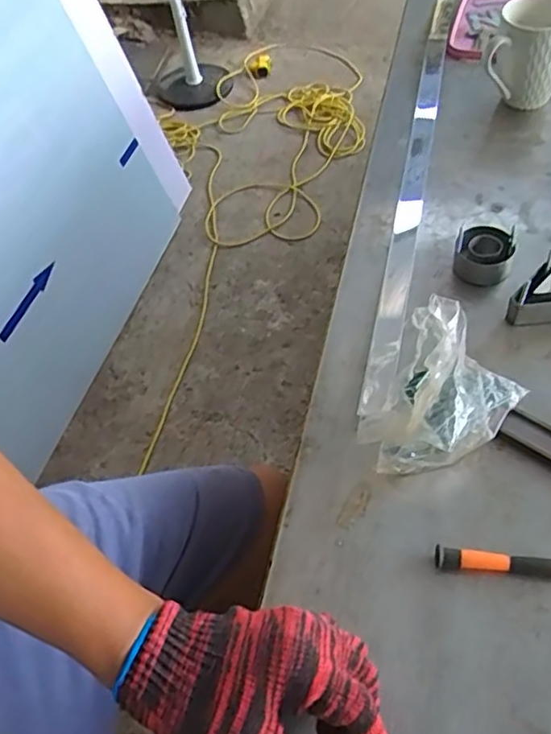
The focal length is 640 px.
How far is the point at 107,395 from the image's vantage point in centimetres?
152.2

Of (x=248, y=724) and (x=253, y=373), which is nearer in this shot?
(x=248, y=724)

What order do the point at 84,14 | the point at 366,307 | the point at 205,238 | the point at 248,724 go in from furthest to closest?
1. the point at 205,238
2. the point at 84,14
3. the point at 366,307
4. the point at 248,724

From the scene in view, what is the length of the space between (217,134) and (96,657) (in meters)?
2.008

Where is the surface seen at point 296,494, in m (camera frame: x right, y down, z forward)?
(0.017, 0.097, 0.492)

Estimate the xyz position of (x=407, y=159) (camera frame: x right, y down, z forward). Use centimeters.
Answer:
(15.3, -24.0, 72.4)

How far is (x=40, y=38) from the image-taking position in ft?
4.560

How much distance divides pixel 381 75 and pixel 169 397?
4.153 feet

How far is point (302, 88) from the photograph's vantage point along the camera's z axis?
7.080 feet

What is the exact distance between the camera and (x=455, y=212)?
2.137ft

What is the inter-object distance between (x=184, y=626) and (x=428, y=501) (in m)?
0.204

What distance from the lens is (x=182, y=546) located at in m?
0.562

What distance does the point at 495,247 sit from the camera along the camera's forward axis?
591mm

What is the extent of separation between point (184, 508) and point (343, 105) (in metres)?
1.806

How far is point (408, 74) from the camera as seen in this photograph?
80.2 centimetres

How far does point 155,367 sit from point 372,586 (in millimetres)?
1189

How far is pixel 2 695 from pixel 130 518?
16.0 cm

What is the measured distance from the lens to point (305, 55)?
8.089 feet

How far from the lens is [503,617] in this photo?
41.4cm

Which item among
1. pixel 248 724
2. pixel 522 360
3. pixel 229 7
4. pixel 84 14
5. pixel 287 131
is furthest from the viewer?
pixel 229 7

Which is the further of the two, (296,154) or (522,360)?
(296,154)

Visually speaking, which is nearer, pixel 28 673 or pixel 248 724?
pixel 248 724

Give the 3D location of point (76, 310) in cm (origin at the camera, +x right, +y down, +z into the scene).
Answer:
(-45.0, -13.1, 148.2)
